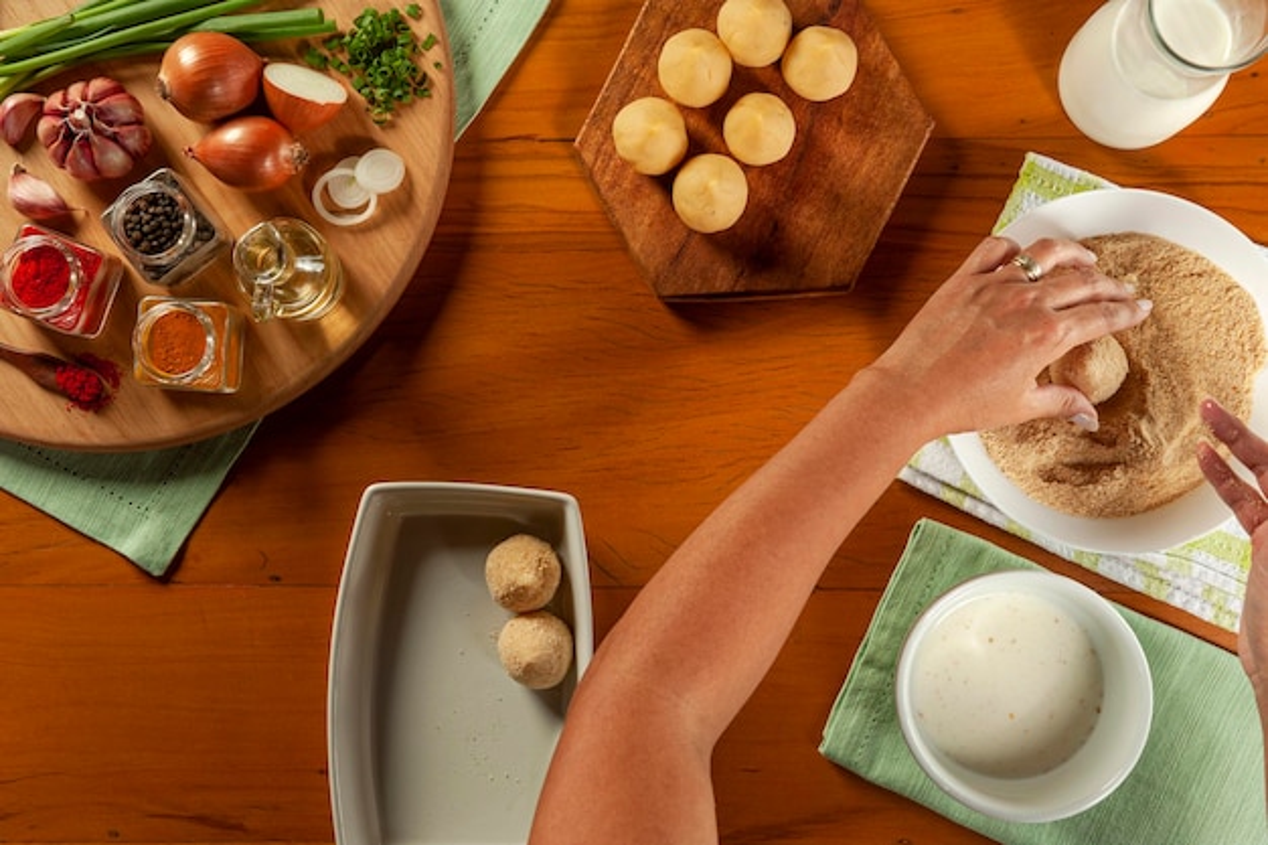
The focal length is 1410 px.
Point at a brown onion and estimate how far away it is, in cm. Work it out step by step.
Pixel: (250, 152)
Edges: (185, 148), (306, 157)
Apparent span = √((306 − 185)² + (157 − 148)²) = 121 px
True span ≈ 7.0 cm
Depth = focal length × true span ÷ apparent span = 1410 × 7.0 ÷ 121 = 81.6 cm
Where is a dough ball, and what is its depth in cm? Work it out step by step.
Pixel: (535, 649)
Edges: (521, 615), (553, 685)
Apparent span = √((553 − 521)² + (685 − 615)²) = 77 px
True span ≈ 4.5 cm
Depth = focal length × true span ÷ apparent span = 1410 × 4.5 ÷ 77 = 82.4 cm
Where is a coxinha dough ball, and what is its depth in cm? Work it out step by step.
Pixel: (693, 67)
Edges: (685, 29), (703, 106)
Apparent span = √((703 − 685)² + (106 − 29)²) = 79 px
True span ≈ 4.6 cm
Depth = focal length × true span ÷ apparent span = 1410 × 4.6 ÷ 79 = 82.1 cm
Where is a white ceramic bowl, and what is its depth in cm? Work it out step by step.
Pixel: (1021, 698)
Edges: (910, 633), (1137, 760)
Apparent span = √((1137 − 910)² + (760 − 633)²) = 260 px
True span ≈ 14.6 cm
Depth = focal length × true span ÷ apparent span = 1410 × 14.6 ÷ 260 = 79.2 cm
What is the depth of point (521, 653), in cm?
81.0
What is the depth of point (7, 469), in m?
0.868
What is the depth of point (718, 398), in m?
0.862
